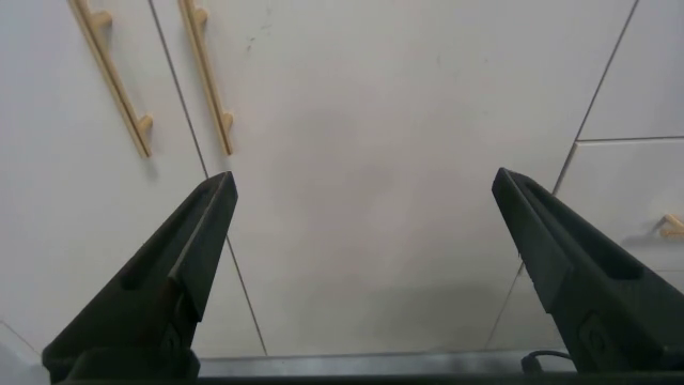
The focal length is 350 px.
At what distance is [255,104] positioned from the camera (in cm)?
30.5

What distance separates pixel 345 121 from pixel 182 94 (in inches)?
5.72

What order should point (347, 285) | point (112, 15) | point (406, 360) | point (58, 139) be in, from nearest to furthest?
point (112, 15) < point (58, 139) < point (347, 285) < point (406, 360)

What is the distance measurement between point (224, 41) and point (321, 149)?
4.87 inches

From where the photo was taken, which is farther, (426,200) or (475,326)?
(475,326)

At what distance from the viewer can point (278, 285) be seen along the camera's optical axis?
18.72 inches

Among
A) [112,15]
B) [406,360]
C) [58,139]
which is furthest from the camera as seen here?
[406,360]

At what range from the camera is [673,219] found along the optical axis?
399mm

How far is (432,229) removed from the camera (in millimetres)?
406

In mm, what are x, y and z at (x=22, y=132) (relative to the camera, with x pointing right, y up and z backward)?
(-304, 61, -322)

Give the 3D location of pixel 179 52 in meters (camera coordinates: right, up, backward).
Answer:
(-0.132, 0.116, -0.276)

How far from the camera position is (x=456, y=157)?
343 millimetres

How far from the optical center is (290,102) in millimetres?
304

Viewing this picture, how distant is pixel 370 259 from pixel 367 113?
0.202 metres

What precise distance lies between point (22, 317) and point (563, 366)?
3.120 feet

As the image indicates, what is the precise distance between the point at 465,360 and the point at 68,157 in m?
0.725

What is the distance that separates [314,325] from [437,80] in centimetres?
41.4

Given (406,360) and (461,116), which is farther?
(406,360)

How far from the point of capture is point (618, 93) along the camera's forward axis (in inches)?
11.90

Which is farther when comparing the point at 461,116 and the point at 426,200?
the point at 426,200

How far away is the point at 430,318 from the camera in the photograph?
1.743 feet

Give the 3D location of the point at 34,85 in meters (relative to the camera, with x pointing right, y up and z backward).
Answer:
(-0.266, 0.096, -0.293)

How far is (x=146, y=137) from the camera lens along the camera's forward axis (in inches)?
12.86
